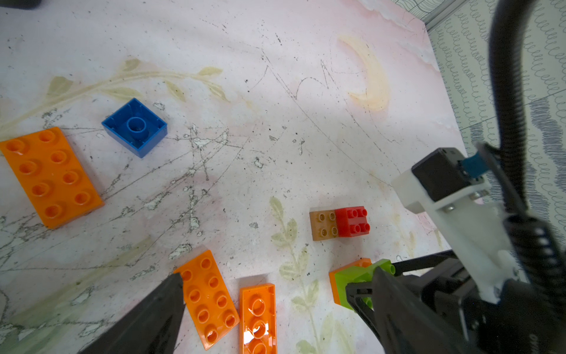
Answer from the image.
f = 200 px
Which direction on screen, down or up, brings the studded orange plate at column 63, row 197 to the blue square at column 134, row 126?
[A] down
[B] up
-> B
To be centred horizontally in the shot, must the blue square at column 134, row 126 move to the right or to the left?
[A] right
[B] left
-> A
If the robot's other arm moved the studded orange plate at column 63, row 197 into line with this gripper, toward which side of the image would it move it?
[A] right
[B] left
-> A
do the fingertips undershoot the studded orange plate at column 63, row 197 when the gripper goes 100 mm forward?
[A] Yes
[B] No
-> B
